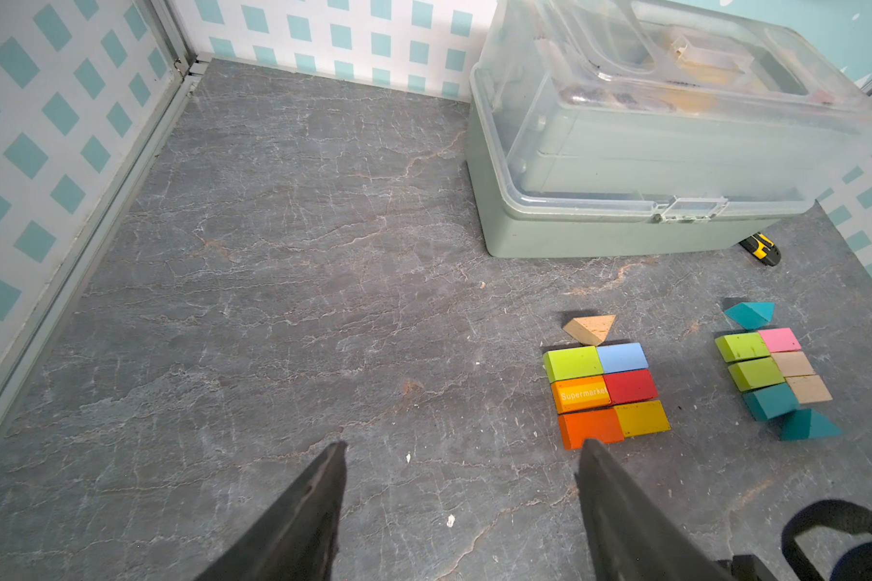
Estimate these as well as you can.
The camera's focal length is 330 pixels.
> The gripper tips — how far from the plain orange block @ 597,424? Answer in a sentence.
Distance from the claw tips to the plain orange block @ 597,424 is estimated at 28.5 cm.
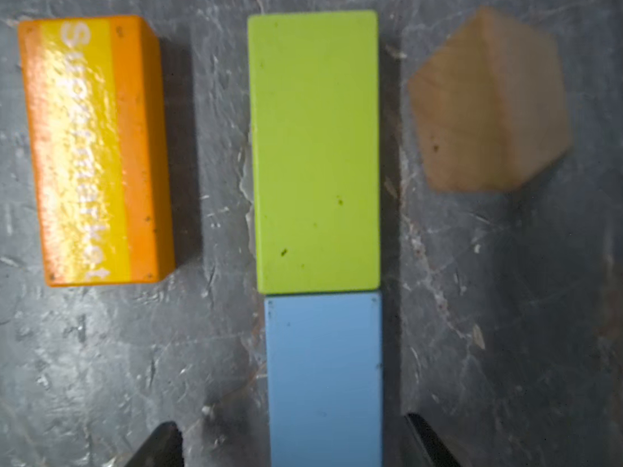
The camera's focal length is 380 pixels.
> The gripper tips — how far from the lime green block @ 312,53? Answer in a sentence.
Distance from the claw tips to the lime green block @ 312,53 is estimated at 9.0 cm.
